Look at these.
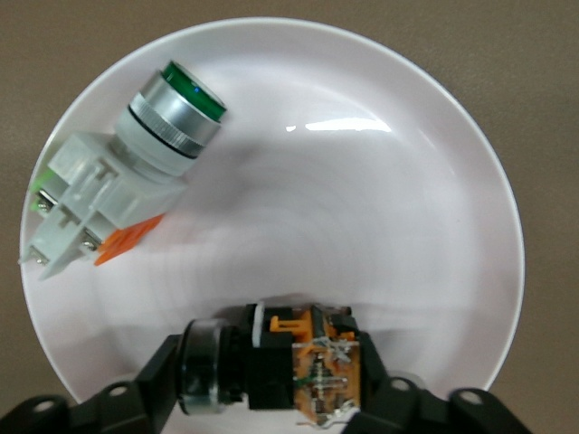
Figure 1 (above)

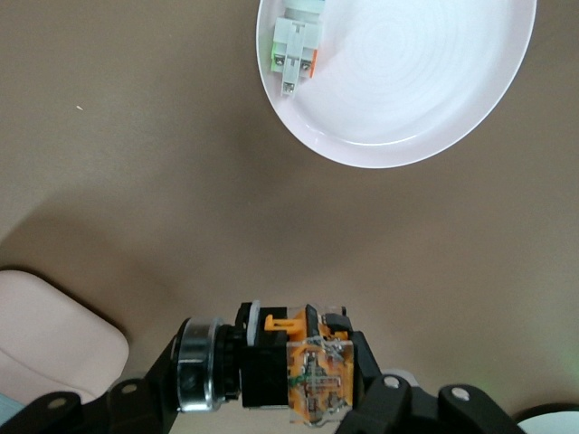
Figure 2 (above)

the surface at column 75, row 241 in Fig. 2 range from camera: 38.8 cm
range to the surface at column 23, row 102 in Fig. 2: 30.1 cm
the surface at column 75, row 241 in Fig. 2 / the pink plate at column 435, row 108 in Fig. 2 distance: 39.0 cm
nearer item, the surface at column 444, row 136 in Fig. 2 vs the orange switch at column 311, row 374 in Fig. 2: The orange switch at column 311, row 374 in Fig. 2
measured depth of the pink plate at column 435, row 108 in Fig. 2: 27.8 cm
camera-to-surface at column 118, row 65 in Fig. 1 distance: 11.3 cm
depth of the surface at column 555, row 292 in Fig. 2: 38.1 cm
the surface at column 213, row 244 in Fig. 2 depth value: 37.6 cm
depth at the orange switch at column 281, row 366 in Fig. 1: 12.4 cm
